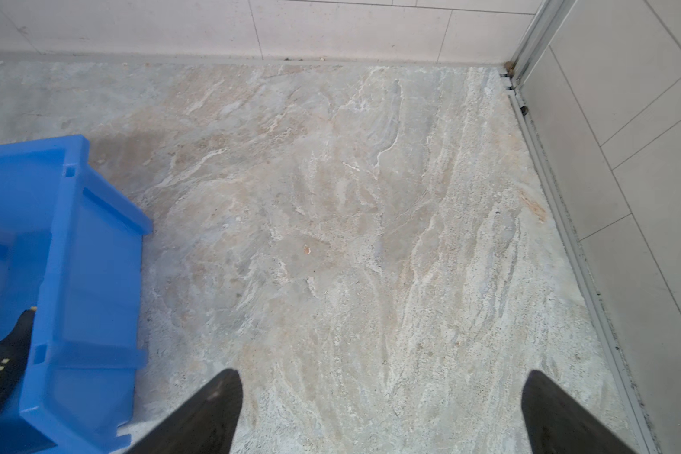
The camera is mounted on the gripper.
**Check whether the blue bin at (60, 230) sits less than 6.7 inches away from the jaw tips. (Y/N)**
N

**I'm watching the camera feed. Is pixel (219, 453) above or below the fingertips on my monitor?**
below

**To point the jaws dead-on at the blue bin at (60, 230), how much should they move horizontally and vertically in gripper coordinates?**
9.8 inches left / 1.0 inches down

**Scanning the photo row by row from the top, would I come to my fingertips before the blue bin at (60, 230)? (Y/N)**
N

